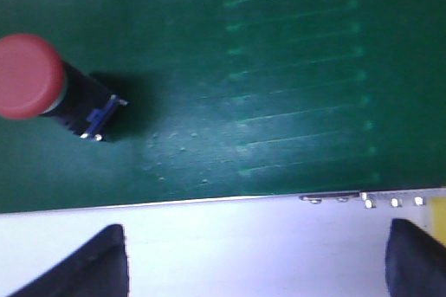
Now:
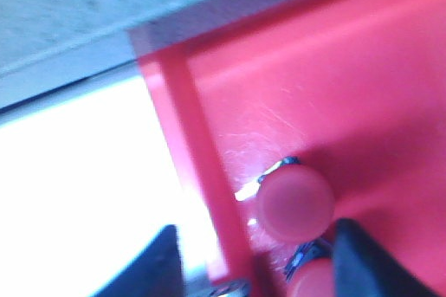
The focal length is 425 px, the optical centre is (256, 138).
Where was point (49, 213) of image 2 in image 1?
out of view
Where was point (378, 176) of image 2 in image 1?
out of view
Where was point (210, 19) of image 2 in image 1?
out of view
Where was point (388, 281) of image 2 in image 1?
on the gripper
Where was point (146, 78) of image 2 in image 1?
out of view
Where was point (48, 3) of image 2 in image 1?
out of view
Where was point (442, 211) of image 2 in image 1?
out of view
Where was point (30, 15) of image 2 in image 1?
out of view
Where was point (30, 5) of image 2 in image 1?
out of view
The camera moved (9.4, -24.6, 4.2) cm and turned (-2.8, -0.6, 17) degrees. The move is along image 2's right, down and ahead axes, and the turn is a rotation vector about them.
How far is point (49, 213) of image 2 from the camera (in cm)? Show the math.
Match in image 1: out of view, so can't triangulate
Estimated depth: about 29.2 cm
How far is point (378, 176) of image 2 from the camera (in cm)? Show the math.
Match in image 1: out of view, so can't triangulate
Estimated depth: about 26.9 cm
